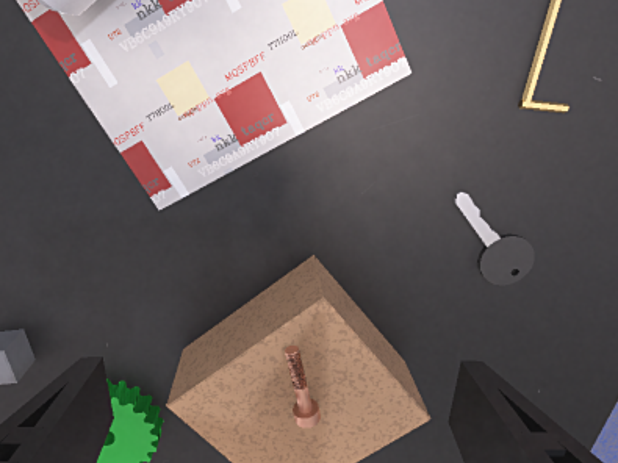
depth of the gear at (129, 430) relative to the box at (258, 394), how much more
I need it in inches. 1.5
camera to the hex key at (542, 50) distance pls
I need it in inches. 7.2
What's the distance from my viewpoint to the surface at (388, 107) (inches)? 7.4
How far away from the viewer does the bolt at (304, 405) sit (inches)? 7.1
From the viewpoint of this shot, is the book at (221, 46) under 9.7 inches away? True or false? True.
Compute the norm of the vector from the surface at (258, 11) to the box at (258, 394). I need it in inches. 6.2
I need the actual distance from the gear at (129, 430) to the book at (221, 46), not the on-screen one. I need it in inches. 8.0
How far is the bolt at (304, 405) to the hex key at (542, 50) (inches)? 7.0
